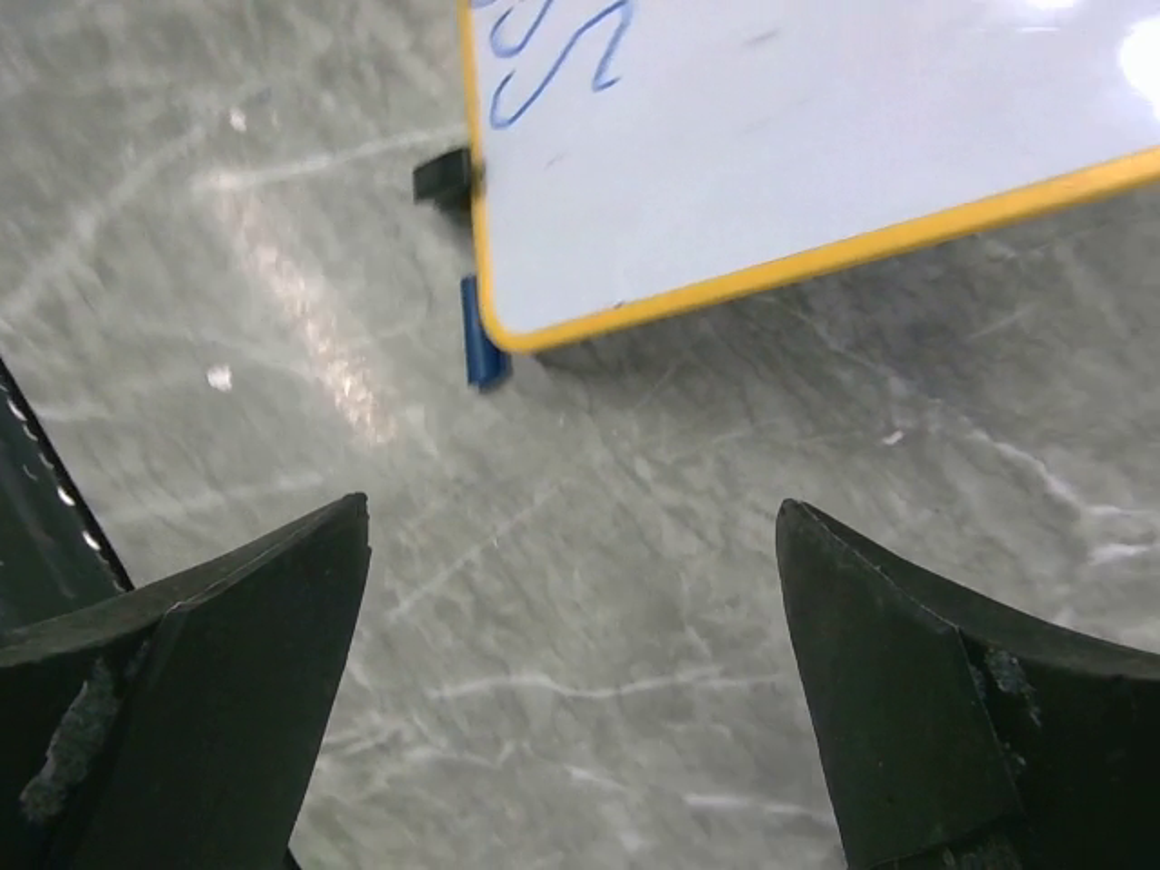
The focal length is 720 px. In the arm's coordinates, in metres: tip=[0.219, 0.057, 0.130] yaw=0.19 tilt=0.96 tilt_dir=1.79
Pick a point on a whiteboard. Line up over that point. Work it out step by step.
Whiteboard: at (666, 145)
Spot straight below the gripper: (598, 505)
Error right in the picture ≈ 0.024 m
Error up in the picture ≈ 0.106 m
Picture right, in the arm's axes = (cos(yaw), sin(yaw)) = (cos(0.19), sin(0.19)) = (0.982, 0.189)
Picture up, in the arm's axes = (-sin(yaw), cos(yaw)) = (-0.189, 0.982)
Move = error right * picture right + error up * picture up = 0.024 * (0.982, 0.189) + 0.106 * (-0.189, 0.982) = (0.004, 0.109) m
Target = tip + move = (0.219, 0.057) + (0.004, 0.109) = (0.223, 0.166) m
Length of the move = sqrt(0.004^2 + 0.109^2) = 0.109 m
Lined up to begin with (within 0.02 m)? 0.109 >= 0.02, so no
